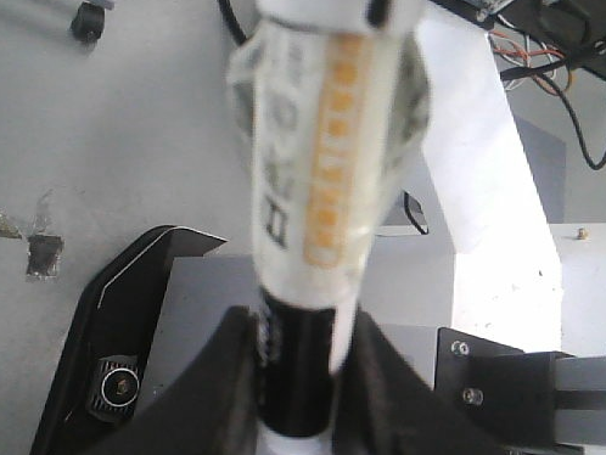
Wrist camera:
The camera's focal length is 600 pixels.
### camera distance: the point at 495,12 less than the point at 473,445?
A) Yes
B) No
B) No

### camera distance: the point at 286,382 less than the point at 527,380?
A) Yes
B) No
A) Yes

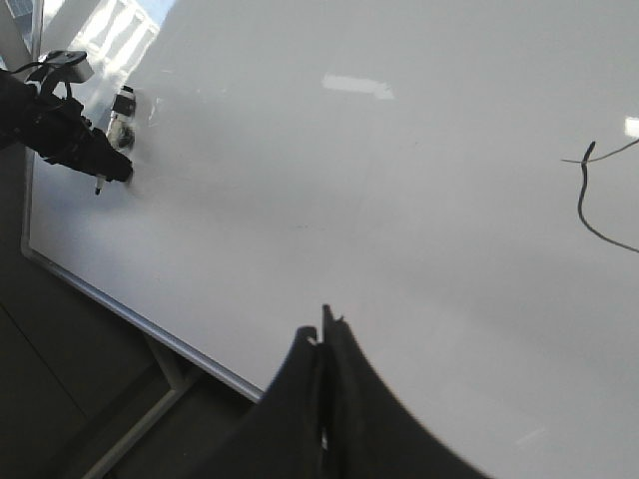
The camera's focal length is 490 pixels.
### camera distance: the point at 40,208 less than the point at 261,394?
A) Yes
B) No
B) No

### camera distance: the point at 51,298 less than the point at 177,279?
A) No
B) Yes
A) No

